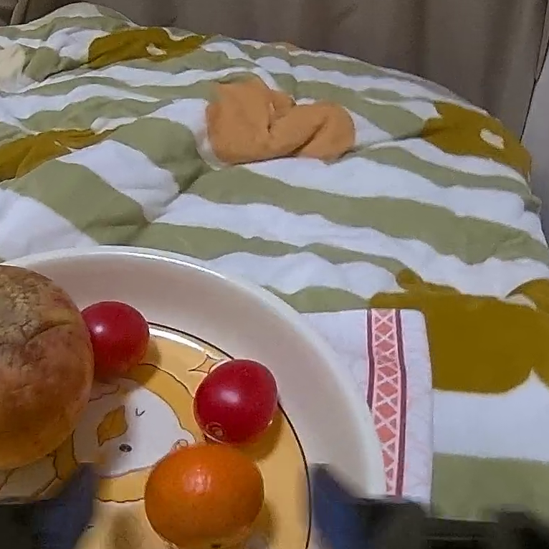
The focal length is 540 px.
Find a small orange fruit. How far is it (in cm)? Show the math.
Position in the image: (205, 490)
Endpoints: (145, 501), (263, 495)
Size in pixels = √((263 - 145)² + (501 - 495)²) = 118 px
True size ≈ 3.3 cm
Depth = focal length × true size / size in pixels = 540 × 3.3 / 118 = 15.1 cm
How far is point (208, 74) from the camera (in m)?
0.833
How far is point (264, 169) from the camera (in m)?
0.675
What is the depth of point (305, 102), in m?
0.808
